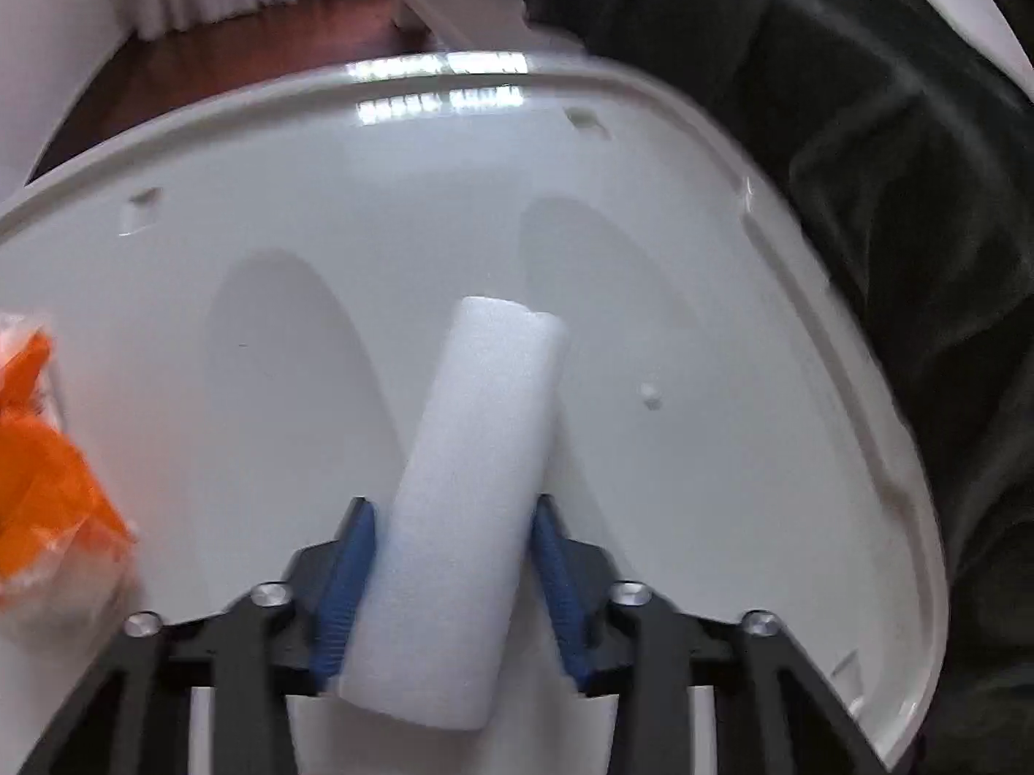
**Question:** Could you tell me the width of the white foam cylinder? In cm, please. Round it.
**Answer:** 3 cm.

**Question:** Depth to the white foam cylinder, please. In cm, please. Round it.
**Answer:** 10 cm.

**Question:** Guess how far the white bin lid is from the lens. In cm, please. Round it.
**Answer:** 15 cm.

